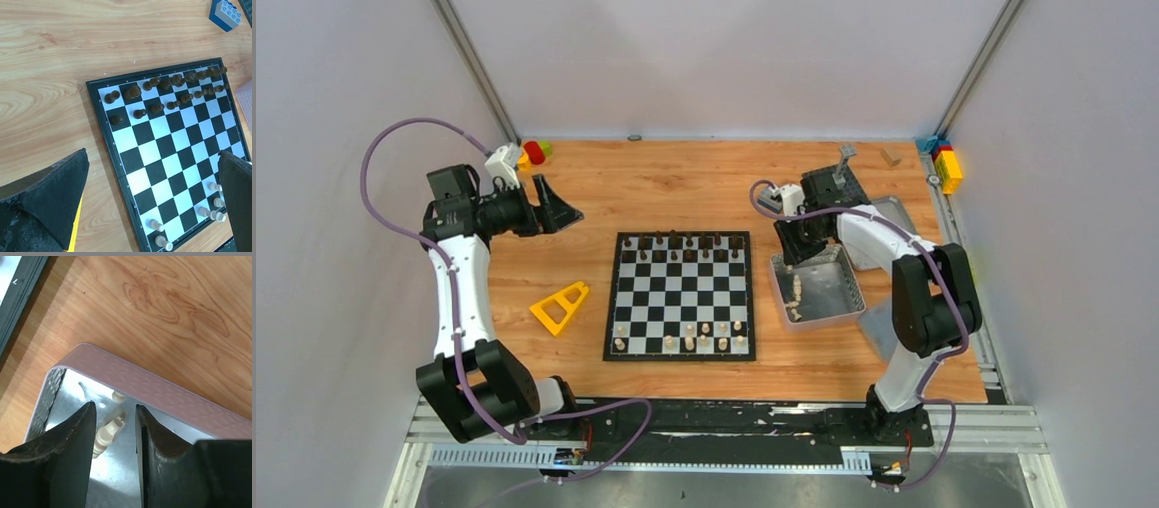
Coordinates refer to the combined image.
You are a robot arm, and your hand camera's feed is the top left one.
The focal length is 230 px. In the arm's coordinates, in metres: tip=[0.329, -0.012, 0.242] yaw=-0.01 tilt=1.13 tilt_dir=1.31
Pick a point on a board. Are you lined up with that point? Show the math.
Board: at (169, 153)
Spot straight below the gripper: (81, 162)
Offset right in the picture ~ 0.152 m
Offset up in the picture ~ 0.019 m
Picture right, in the arm's axes = (cos(yaw), sin(yaw)) = (cos(-0.01), sin(-0.01)) = (1.000, -0.010)
Picture up, in the arm's axes = (-sin(yaw), cos(yaw)) = (0.010, 1.000)
Move = offset right * picture right + offset up * picture up = 0.152 * (1.000, -0.010) + 0.019 * (0.010, 1.000) = (0.152, 0.017) m
New position = tip + move = (0.329, -0.012) + (0.152, 0.017) = (0.481, 0.005) m
Length of the move = sqrt(0.152**2 + 0.017**2) = 0.153 m
Lined up (within 0.02 m)? 0.153 >= 0.02, so no
